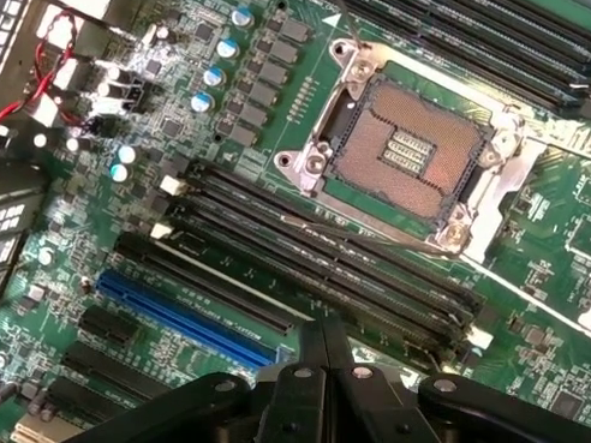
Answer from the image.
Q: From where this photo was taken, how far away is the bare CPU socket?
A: About 21.3 centimeters.
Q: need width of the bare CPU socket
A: I'd estimate 5.7 centimeters.
